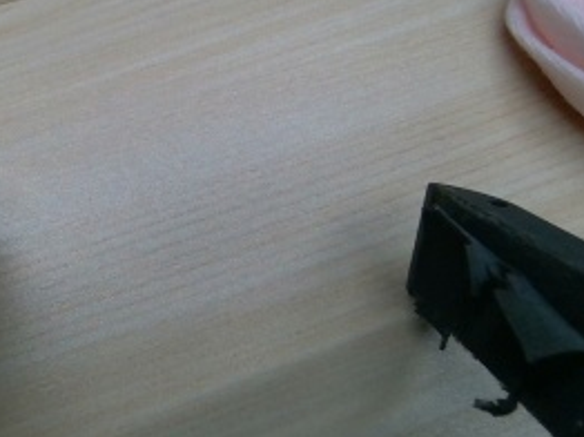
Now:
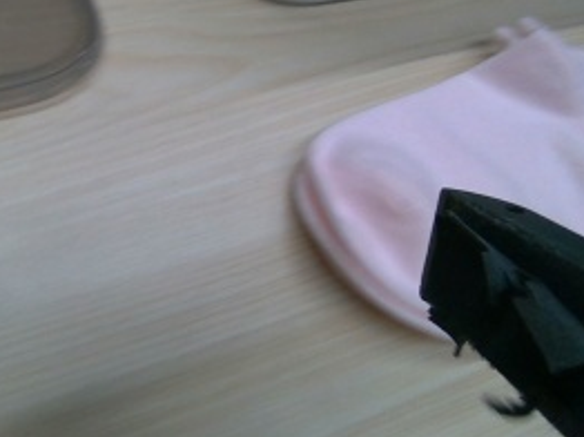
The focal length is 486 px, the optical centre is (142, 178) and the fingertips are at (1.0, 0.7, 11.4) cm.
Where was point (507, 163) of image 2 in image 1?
out of view
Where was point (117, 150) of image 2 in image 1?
[259, 0]
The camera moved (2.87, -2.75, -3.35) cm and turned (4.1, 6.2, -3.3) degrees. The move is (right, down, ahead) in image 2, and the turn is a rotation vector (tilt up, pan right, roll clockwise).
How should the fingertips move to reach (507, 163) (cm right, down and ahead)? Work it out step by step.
In image 1: out of view, so can't triangulate
Depth: about 18.6 cm
Right of the camera = (x - centre x) * depth / focal length = (507 - 142) * 18.6 / 486 = 14.0 cm
Down from the camera = (y - centre y) * depth / focal length = (163 - 178) * 18.6 / 486 = -0.6 cm
From the fingertips = (right, down, depth) - fingertips = (14.0, -0.6, 18.6) - (1.0, 0.7, 11.4) = (13.0, -1.3, 7.2) cm
Between the fingers? no
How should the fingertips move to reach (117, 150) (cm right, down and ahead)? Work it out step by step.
In image 1: (259, 0)
Lens distortion: small
With the camera's turn undone = (259, 0) rotated by (-4.1, -6.2, 3.3) degrees = (211, 47)
Disparity in y = 47 - 150 = -103 px
Pixels from centre = 47 - 178 = -131 px
Depth = (focal length * move down - pixels from centre * move ahead) / disparity = (486 * (-2.75) - (-131) * (-3.35)) / (-103) = (-1336.5 - 438.85) / (-103) = -1775.35 / (-103) = 17.2 cm
Right of the camera = (x - centre x) * depth / focal length = (117 - 142) * 17.2 / 486 = -0.9 cm
Down from the camera = (y - centre y) * depth / focal length = (150 - 178) * 17.2 / 486 = -1.0 cm
From the fingertips = (right, down, depth) - fingertips = (-0.9, -1.0, 17.2) - (1.0, 0.7, 11.4) = (-1.9, -1.7, 5.8) cm
Between the fingers? no
